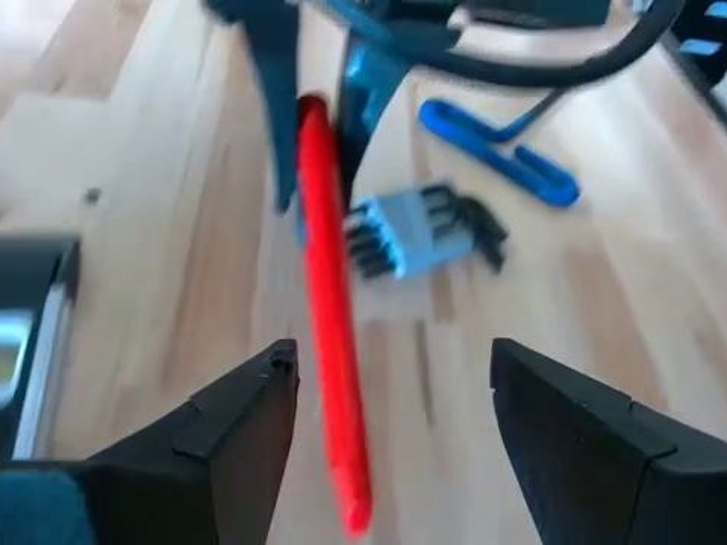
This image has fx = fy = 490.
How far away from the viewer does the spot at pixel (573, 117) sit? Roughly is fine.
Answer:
About 33 cm
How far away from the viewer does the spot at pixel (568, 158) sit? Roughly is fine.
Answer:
About 30 cm
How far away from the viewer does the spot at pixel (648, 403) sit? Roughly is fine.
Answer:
About 21 cm
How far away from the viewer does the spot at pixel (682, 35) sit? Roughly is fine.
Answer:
About 56 cm
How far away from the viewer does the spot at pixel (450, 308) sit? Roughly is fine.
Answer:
About 22 cm
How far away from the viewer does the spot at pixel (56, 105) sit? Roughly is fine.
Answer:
About 25 cm
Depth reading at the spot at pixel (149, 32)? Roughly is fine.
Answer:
About 30 cm
